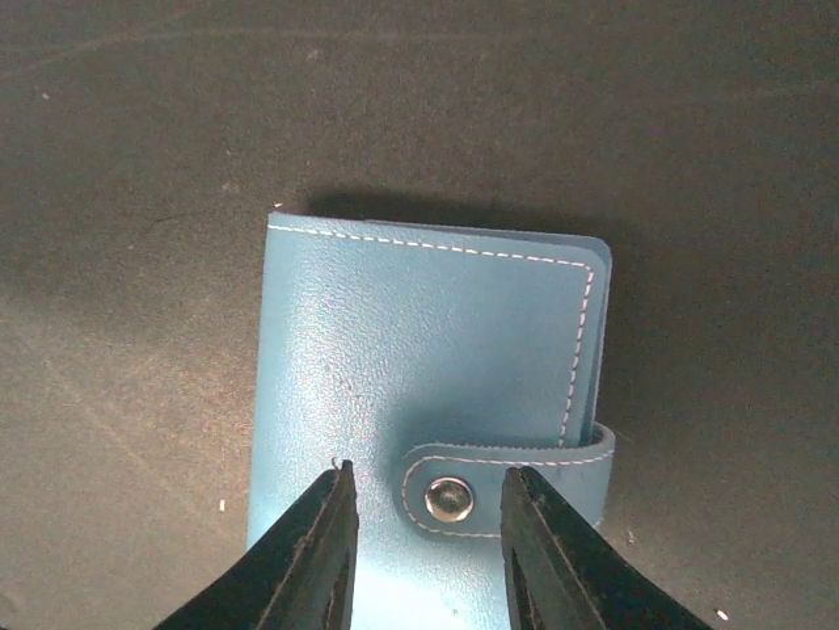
The gripper's remaining advance to be level with the card holder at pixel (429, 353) is 2 cm.
To bring the jaws onto the card holder vertically in the wrist view, the gripper should travel 2 cm up.
